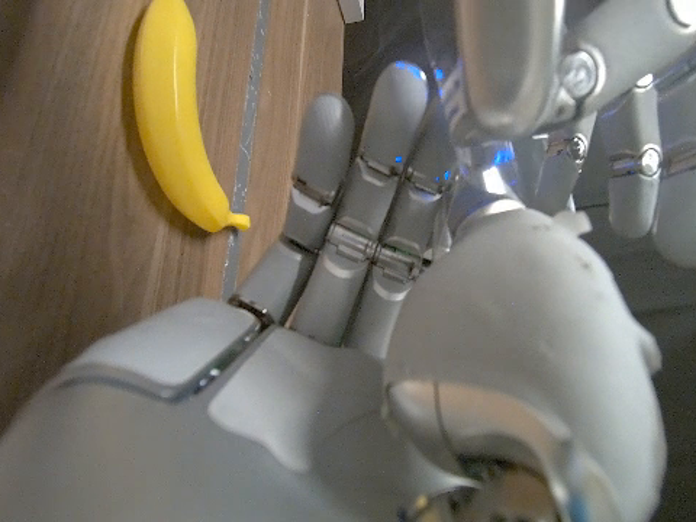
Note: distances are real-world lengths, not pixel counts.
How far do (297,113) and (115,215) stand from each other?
12.86 inches

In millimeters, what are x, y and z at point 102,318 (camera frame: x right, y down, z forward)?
(-144, 32, 217)

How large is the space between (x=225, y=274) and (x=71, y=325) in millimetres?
129

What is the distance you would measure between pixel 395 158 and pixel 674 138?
9.1 centimetres

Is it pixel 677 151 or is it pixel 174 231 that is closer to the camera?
pixel 677 151

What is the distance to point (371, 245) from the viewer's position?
0.096 metres

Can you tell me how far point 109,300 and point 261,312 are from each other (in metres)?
0.178

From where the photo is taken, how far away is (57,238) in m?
0.199

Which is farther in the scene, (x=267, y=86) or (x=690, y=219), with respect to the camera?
(x=267, y=86)

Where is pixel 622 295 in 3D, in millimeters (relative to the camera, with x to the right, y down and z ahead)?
(431, 49, 444)

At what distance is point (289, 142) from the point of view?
1.533 feet

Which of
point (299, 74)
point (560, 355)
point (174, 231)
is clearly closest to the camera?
point (560, 355)

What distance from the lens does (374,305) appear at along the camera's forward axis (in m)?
0.099

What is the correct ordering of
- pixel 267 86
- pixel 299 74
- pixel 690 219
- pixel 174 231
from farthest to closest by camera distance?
pixel 299 74, pixel 267 86, pixel 174 231, pixel 690 219

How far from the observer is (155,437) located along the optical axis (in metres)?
0.054

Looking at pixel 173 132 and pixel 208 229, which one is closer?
pixel 173 132

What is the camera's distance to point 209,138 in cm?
31.8

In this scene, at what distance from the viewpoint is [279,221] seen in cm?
42.7

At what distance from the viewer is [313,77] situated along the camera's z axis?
1.854ft

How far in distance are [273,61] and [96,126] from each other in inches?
10.71

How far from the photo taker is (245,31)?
0.384m

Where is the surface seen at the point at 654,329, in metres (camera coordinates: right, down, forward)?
(0.466, 0.097, 0.422)

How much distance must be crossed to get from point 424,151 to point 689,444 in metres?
0.607
